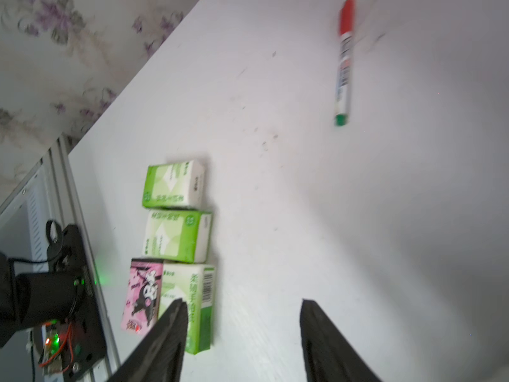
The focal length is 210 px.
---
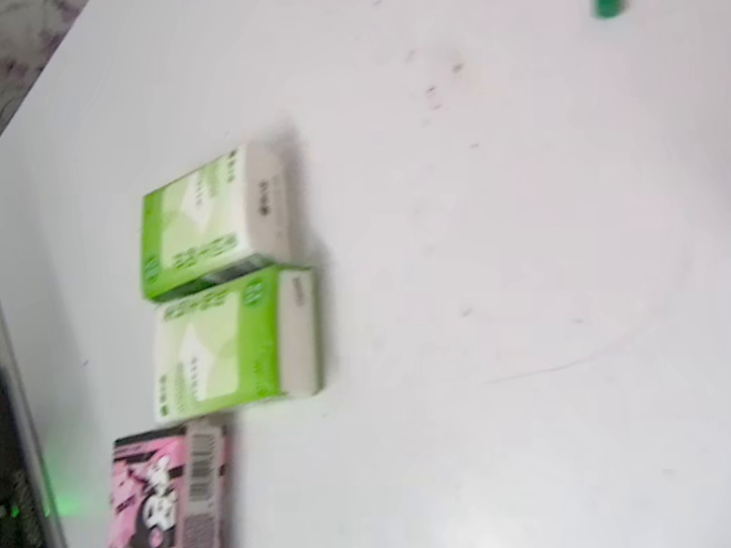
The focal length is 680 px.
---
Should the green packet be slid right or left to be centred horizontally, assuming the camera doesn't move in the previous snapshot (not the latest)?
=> right
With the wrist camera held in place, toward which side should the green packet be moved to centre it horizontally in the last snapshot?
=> right
